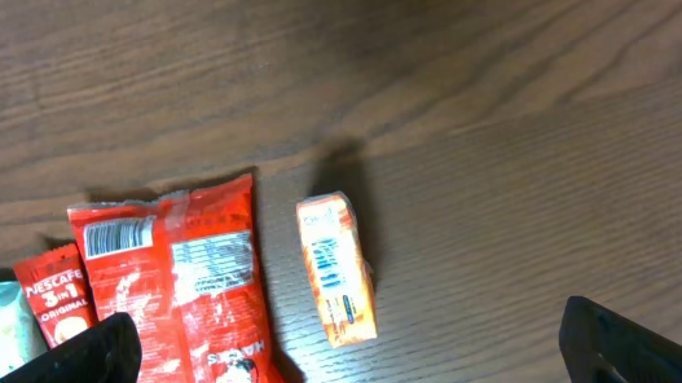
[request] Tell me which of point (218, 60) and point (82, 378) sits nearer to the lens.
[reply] Point (82, 378) is the nearer one.
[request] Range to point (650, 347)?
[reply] The depth is 7.0 centimetres.
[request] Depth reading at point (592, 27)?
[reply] Around 25.0 centimetres.
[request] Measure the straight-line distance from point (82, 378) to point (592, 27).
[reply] roughly 29.6 centimetres
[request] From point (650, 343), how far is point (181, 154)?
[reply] Close to 24.8 centimetres.
